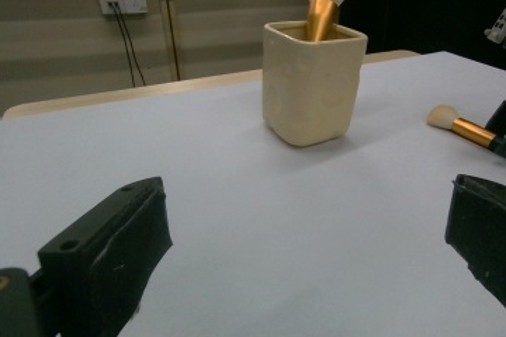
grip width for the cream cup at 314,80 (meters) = 0.097
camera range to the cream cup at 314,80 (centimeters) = 27.3
